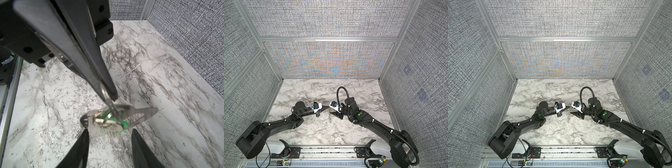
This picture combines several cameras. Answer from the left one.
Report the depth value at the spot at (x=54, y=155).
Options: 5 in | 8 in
8 in
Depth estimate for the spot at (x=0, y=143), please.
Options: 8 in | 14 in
8 in
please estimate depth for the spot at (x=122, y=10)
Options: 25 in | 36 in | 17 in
25 in
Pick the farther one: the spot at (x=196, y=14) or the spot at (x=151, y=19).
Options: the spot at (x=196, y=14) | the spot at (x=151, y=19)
the spot at (x=151, y=19)
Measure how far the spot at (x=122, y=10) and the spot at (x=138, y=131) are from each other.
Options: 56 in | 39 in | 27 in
27 in
